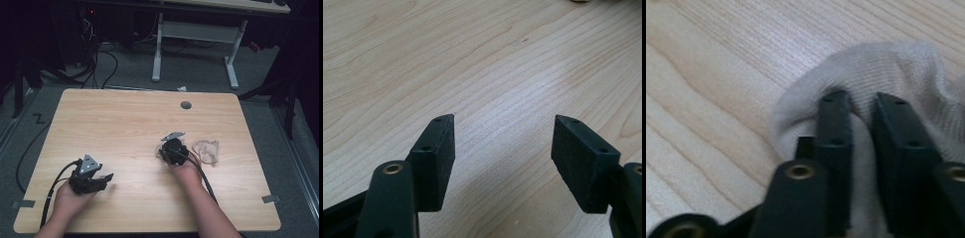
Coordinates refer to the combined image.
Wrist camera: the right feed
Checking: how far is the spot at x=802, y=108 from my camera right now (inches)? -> Its depth is about 3.8 in.
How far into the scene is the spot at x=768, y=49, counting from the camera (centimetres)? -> Approximately 12.7 cm.
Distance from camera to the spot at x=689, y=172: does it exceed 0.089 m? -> yes
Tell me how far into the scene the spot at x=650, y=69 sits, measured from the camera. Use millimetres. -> About 126 mm.
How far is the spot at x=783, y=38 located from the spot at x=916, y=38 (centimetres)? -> Around 5.1 cm, point to point.
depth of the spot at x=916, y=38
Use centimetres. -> Somewhere near 12.5 cm.
